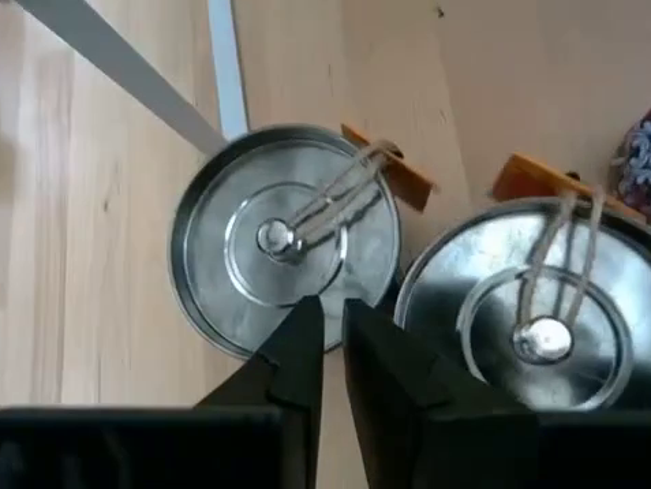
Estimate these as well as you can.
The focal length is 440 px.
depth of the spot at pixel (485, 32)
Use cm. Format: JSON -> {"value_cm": 22.6}
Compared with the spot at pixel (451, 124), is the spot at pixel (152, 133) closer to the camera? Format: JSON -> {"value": false}
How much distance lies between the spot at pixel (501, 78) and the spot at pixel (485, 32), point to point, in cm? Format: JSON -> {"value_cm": 2.7}
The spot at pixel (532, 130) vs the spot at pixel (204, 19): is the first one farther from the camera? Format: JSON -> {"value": false}
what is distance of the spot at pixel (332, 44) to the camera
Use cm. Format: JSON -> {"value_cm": 24.6}
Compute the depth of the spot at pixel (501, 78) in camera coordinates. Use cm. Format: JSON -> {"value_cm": 22.0}
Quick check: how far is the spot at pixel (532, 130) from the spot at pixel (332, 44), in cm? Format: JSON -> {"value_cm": 11.5}
